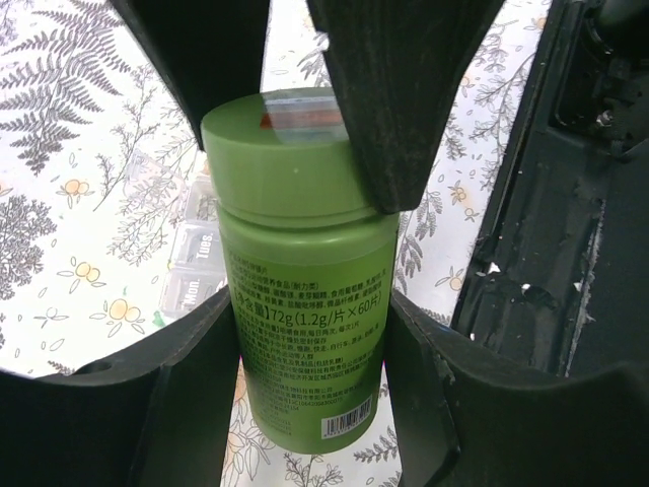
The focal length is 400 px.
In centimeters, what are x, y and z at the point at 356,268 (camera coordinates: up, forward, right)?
(-0.5, 9.2, 0.9)

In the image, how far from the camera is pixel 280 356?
0.351 feet

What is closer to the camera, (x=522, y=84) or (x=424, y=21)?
(x=424, y=21)

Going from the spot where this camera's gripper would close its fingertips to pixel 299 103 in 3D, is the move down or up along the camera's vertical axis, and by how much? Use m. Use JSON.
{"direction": "up", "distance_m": 0.053}

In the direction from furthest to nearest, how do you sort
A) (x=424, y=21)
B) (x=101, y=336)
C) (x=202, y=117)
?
(x=101, y=336), (x=202, y=117), (x=424, y=21)

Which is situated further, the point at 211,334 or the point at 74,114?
the point at 74,114

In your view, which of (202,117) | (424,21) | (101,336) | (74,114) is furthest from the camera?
(74,114)

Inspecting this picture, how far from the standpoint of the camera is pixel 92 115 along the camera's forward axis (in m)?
0.287

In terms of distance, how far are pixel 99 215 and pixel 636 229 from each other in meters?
0.367

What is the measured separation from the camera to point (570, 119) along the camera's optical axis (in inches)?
11.59

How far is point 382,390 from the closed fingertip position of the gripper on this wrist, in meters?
0.119

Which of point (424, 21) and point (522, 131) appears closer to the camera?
point (424, 21)

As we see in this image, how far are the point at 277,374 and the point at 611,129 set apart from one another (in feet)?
1.043

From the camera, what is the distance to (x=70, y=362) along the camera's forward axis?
0.783 ft

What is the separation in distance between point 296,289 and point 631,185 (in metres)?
0.303

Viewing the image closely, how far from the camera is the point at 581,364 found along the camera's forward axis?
0.245 metres

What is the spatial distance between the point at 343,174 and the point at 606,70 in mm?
339

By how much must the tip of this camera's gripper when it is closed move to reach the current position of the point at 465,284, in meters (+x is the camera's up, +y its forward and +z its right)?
(-0.007, 0.111, 0.099)

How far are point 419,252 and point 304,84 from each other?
15.2cm

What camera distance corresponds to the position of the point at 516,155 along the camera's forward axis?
0.288 meters

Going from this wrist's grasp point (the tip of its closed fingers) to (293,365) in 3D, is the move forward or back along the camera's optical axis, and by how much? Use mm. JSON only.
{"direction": "back", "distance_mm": 42}

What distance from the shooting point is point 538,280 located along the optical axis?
26.3 centimetres

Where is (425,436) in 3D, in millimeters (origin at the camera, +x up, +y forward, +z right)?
(-42, 87, 24)

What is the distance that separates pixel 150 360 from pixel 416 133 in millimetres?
68

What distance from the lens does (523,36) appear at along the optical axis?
1.043ft

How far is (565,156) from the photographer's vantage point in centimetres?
29.0

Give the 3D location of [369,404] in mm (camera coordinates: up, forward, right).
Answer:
(-51, 130, 17)
